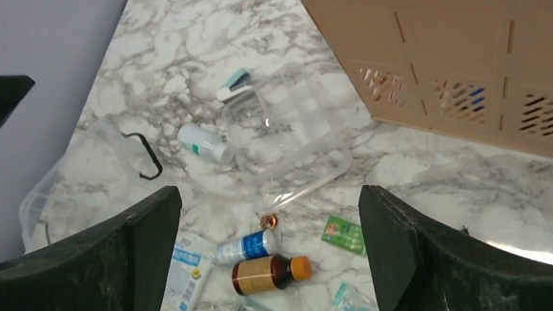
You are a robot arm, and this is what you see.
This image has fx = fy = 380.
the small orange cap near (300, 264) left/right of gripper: Right
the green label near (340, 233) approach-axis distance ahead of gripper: 130 millimetres
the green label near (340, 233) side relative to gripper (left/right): Right
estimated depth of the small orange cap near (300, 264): 461 millimetres
